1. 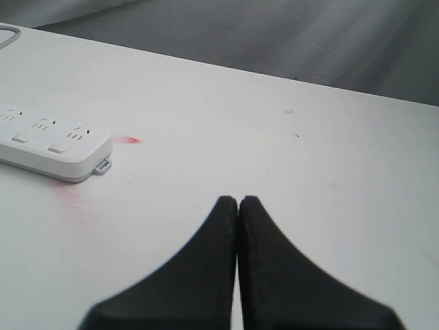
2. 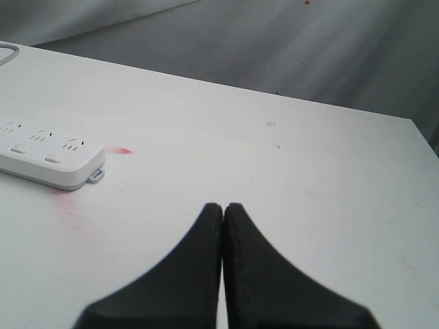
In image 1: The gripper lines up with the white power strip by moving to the left.
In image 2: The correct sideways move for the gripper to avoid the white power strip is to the right.
